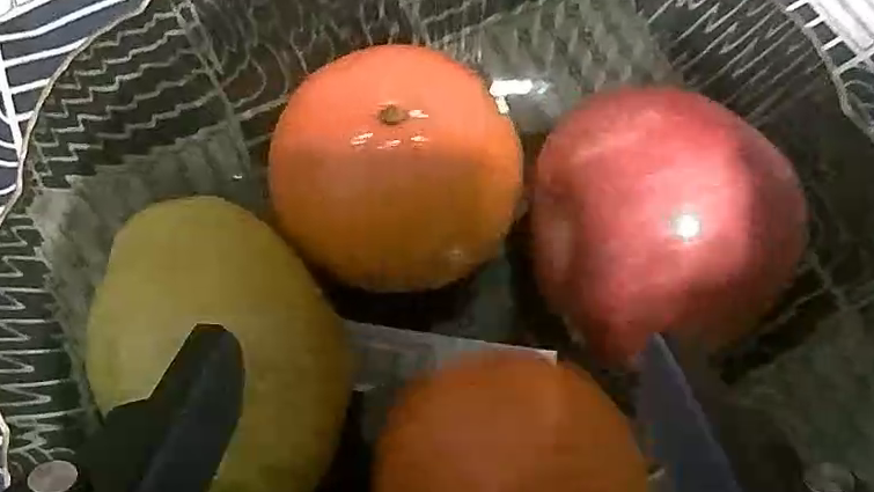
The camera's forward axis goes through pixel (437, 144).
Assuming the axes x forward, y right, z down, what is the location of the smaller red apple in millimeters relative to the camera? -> (146, 50, 15)
